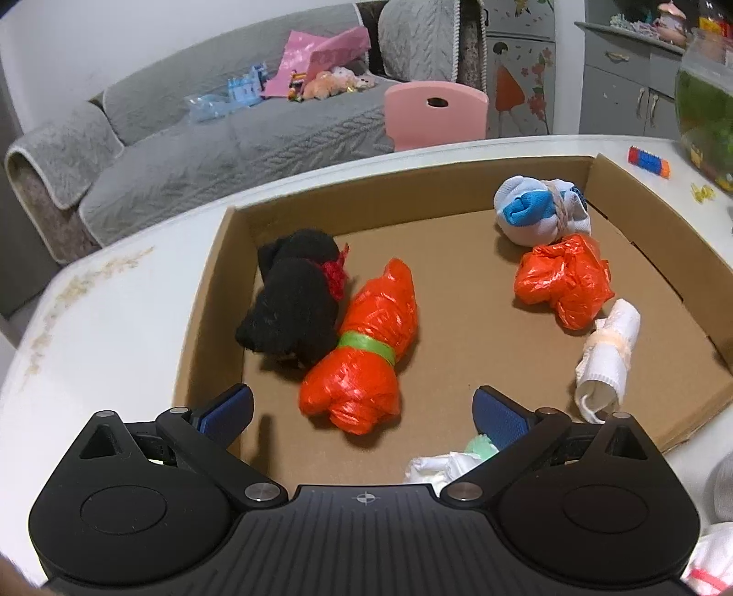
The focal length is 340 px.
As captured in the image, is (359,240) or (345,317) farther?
(359,240)

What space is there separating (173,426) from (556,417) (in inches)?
4.60

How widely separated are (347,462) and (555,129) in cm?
164.1

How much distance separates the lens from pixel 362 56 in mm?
1114

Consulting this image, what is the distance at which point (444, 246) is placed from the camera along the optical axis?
236mm

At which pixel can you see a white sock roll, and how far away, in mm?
(605, 358), 120 mm

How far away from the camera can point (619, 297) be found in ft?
0.594

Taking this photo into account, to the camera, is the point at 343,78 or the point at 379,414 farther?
the point at 343,78

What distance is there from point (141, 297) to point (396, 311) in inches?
9.26

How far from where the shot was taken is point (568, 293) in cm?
16.1

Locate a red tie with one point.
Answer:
(334,278)

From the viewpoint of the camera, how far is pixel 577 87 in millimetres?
958

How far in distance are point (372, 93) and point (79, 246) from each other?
1.094 m

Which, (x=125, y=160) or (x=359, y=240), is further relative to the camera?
(x=125, y=160)

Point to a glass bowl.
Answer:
[706, 118]

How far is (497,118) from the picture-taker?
114.2cm

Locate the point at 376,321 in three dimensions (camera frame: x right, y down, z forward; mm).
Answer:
(5, 5, 155)

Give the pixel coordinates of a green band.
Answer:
(368,344)

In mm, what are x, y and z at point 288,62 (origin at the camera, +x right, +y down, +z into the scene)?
(-299, -967, 1048)

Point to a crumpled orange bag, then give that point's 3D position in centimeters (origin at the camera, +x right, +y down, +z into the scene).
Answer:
(564, 284), at (10.7, -1.5, 16.3)

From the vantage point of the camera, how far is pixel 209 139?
86.5cm

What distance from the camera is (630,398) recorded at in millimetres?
135

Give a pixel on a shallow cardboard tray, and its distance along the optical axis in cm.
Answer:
(412,183), 24.1 cm
